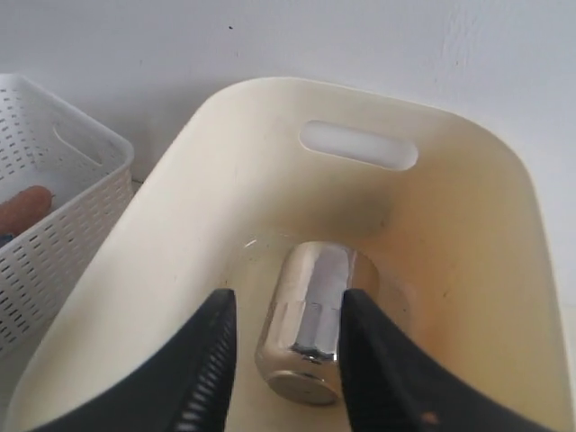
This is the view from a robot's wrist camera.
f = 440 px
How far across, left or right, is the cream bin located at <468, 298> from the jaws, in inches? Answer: Maybe 4.0 inches to the right.
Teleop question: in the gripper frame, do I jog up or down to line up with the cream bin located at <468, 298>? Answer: The gripper should go down.
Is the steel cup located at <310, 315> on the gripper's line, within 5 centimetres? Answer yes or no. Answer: no
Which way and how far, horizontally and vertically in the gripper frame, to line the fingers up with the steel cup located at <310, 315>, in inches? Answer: Move the gripper 0.5 inches to the right and 3.0 inches down.
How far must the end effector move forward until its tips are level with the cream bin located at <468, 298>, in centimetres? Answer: 11.5 centimetres forward.
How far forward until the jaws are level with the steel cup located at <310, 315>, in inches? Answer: 4.4 inches in the pointing direction.
